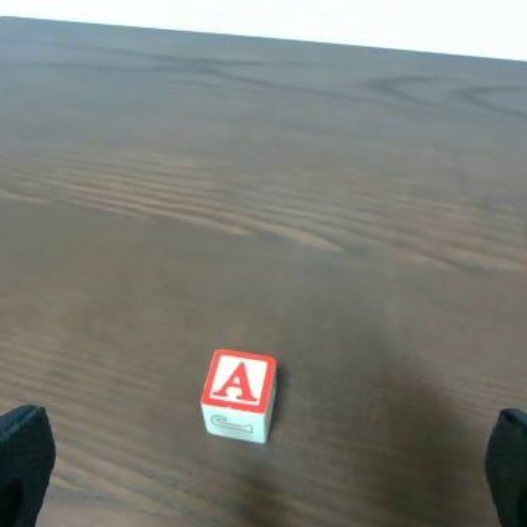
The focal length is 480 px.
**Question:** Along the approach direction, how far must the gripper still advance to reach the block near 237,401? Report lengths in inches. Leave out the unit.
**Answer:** 3.7

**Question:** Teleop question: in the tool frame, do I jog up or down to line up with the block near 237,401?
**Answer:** down

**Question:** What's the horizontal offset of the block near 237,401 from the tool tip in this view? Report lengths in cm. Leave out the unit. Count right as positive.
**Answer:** -1.2

